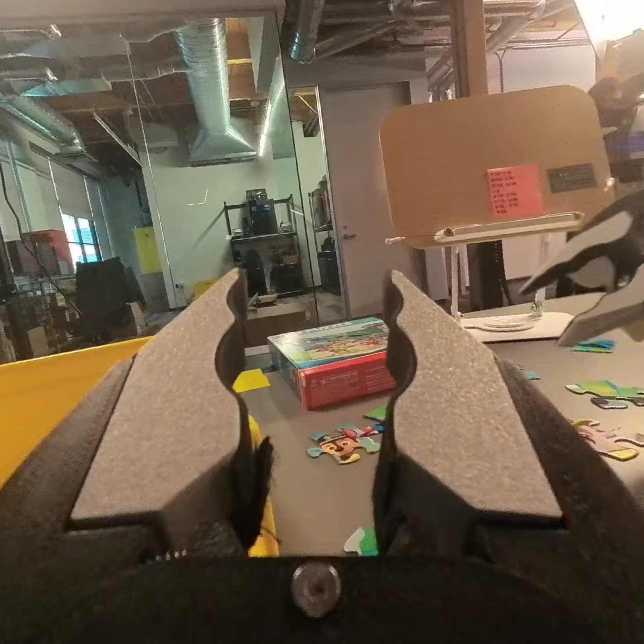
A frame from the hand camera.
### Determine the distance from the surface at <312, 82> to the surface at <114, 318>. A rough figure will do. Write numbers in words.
Two hundred ninety-two centimetres.

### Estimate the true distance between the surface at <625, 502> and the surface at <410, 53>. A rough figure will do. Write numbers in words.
Four hundred eighty-eight centimetres.

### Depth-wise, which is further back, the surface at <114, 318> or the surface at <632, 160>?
The surface at <114, 318>.

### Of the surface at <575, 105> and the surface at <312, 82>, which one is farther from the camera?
The surface at <312, 82>.

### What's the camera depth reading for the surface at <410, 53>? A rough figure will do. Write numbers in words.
Four hundred one centimetres.

